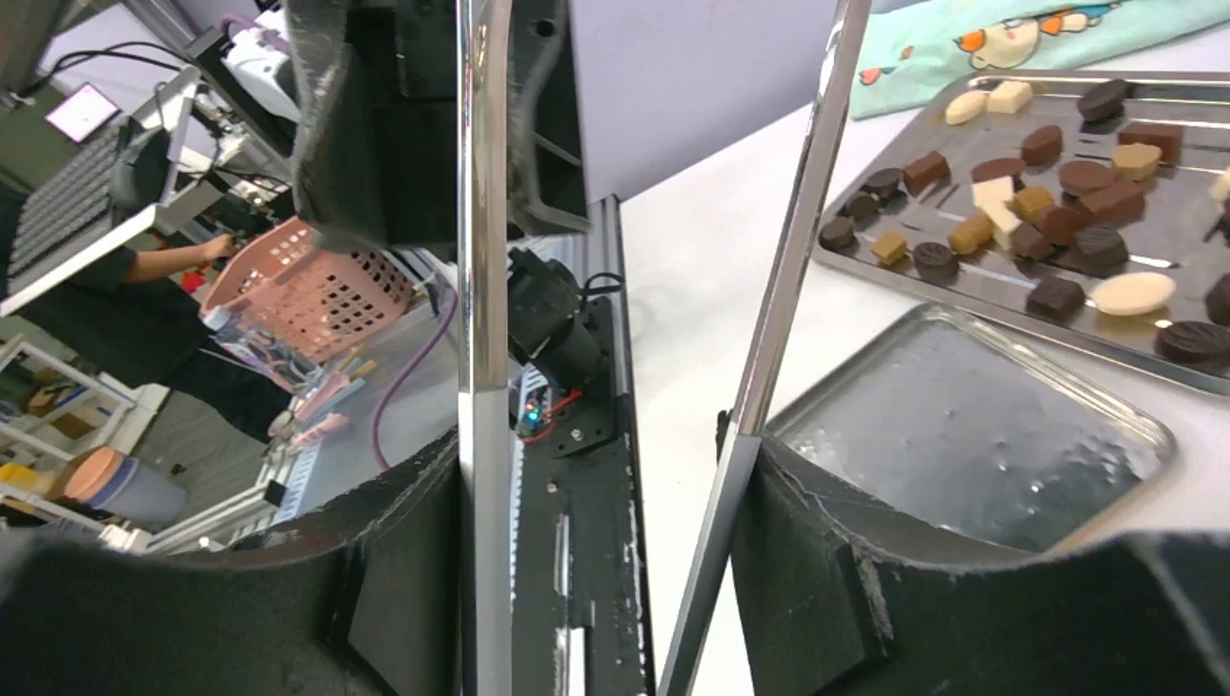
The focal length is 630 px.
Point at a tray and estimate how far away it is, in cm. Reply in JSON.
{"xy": [950, 421], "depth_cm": 40.8}
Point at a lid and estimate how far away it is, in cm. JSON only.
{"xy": [100, 464], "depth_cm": 269.2}
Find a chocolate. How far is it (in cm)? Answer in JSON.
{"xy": [1056, 297], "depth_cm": 41.0}
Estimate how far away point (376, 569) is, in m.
0.073
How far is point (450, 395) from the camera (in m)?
0.748
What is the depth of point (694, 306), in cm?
61.9
